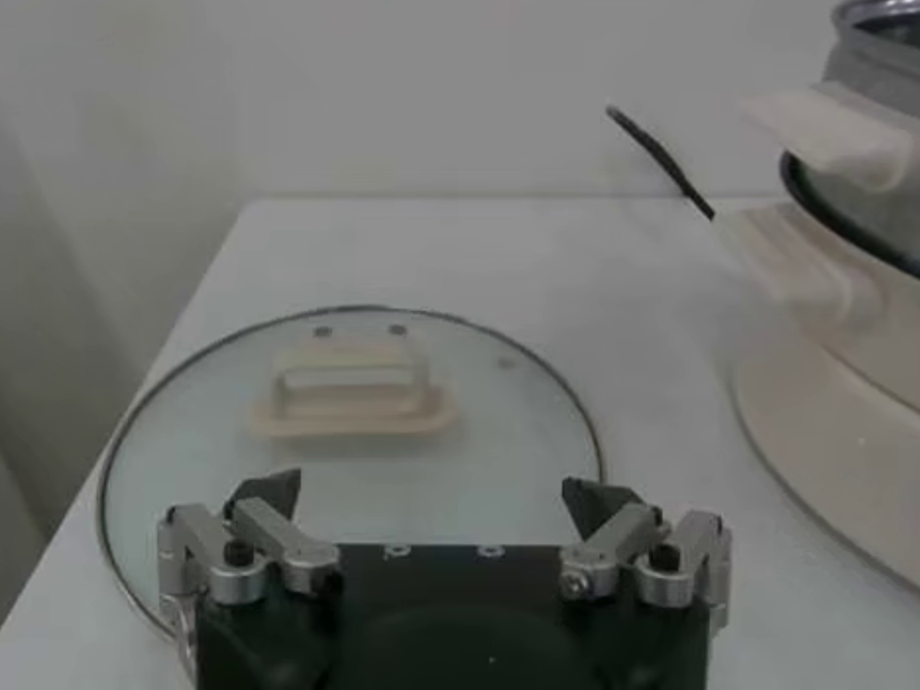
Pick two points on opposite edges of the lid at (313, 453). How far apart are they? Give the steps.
Physical size ≈ 28.4 cm
Endpoints: (99, 498), (575, 399)
Size in the image = √((575 - 99)² + (498 - 399)²) = 486 px
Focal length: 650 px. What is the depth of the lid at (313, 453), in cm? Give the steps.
Distance = focal length × physical size / size in the image = 650 × 28.4 / 486 = 38.0 cm
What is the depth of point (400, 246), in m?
0.577
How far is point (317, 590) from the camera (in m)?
0.143
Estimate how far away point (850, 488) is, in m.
0.308
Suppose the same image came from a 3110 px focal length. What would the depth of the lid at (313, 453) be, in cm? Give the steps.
Distance = focal length × physical size / size in the image = 3110 × 28.4 / 486 = 181.7 cm
